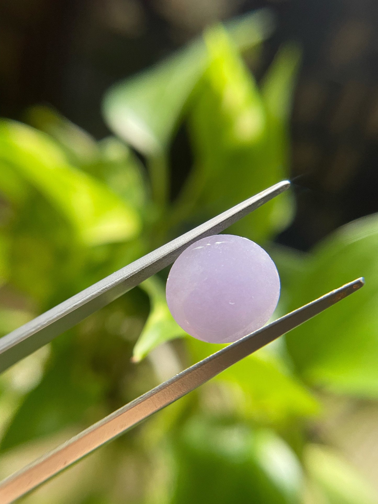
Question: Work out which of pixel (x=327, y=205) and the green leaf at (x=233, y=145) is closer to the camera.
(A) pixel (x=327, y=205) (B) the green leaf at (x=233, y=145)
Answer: (B) the green leaf at (x=233, y=145)

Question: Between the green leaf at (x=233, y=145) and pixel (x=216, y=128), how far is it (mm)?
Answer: 8 millimeters

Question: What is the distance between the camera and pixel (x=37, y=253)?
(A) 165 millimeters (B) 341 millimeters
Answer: (A) 165 millimeters

